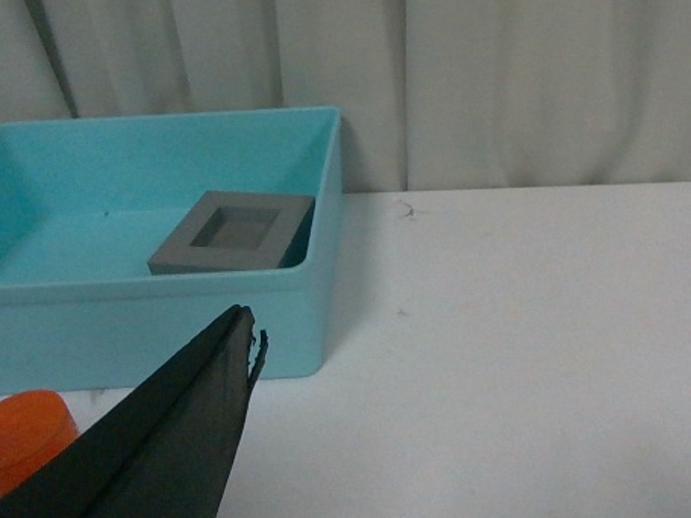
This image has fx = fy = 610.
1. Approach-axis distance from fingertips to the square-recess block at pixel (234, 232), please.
28.8 cm or so.
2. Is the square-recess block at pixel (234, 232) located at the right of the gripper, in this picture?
no
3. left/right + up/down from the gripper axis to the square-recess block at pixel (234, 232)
It's 15.1 cm to the left and 19.0 cm down in the gripper's frame.
